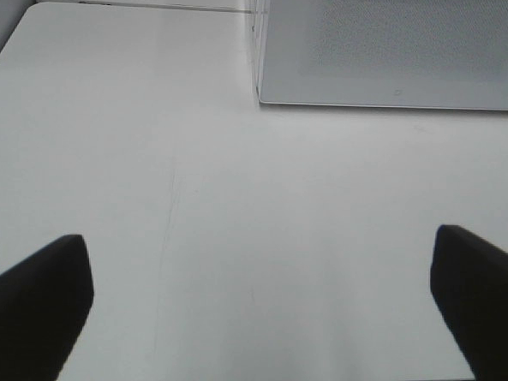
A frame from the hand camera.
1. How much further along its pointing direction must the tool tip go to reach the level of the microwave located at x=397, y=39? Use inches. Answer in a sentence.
Projected onto the approach axis, the distance from the fingertips to the microwave located at x=397, y=39 comes to 15.4 in.
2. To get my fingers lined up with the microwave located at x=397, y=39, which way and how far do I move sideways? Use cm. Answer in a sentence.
Measured left/right from the fingertips, the microwave located at x=397, y=39 sits 15.3 cm right.
